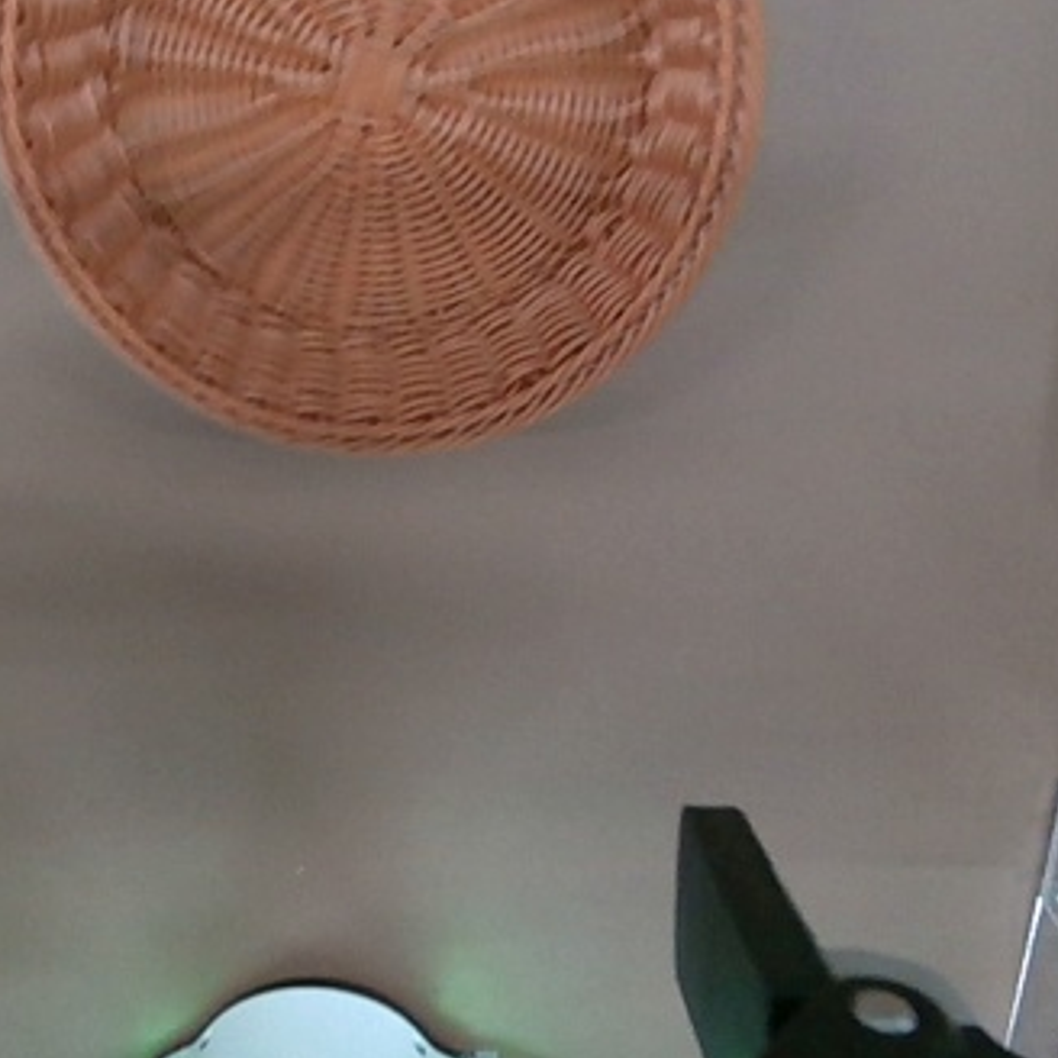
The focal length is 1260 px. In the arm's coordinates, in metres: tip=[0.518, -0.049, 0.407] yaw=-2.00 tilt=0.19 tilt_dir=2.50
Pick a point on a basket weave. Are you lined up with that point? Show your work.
Basket weave: pixel (379, 20)
Spot straight below the gripper: (414, 225)
Gap right in the image ≈ -0.014 m
Gap up in the image ≈ 0.083 m
Image right, in the arm's axes = (cos(yaw), sin(yaw)) = (cos(-2.00), sin(-2.00)) = (-0.416, -0.909)
Image up, in the arm's axes = (-sin(yaw), cos(yaw)) = (0.909, -0.416)
Move = gap right · image right + gap up · image up = -0.014 · (-0.416, -0.909) + 0.083 · (0.909, -0.416) = (0.081, -0.022) m
Goal = tip + move = (0.518, -0.049) + (0.081, -0.022) = (0.599, -0.071) m
Distance to move = √(0.081² + (-0.022)²) = 0.084 m
Lined up (within 0.02 m)? 0.084 ≥ 0.02, so no
